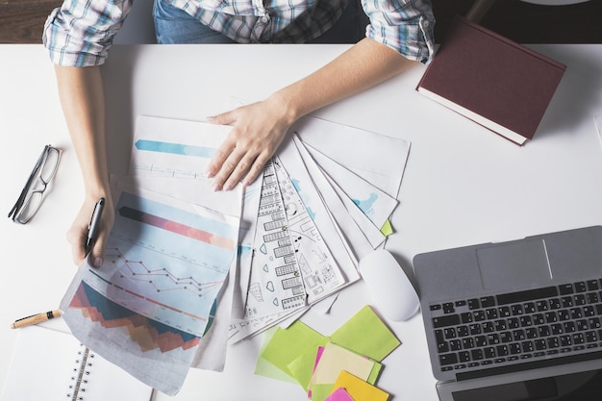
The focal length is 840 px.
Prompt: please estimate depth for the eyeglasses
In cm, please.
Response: 124.5 centimeters

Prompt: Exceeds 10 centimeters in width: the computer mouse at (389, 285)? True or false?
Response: False

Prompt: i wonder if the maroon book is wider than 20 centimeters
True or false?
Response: False

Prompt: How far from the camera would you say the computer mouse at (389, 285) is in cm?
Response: 116.6 centimeters

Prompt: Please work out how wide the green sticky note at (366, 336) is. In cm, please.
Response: 8.7 centimeters

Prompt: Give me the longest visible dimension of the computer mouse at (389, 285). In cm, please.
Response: 10.5 centimeters

